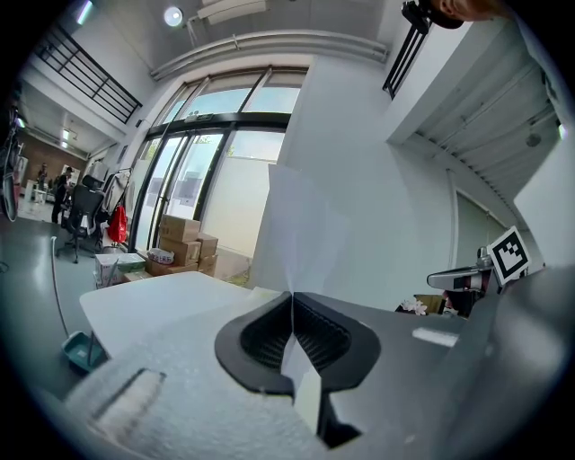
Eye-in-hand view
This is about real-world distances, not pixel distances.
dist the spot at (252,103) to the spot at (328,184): 1.98 metres
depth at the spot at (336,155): 1.24 metres
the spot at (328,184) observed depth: 1.21 metres
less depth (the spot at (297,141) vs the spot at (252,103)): the spot at (297,141)
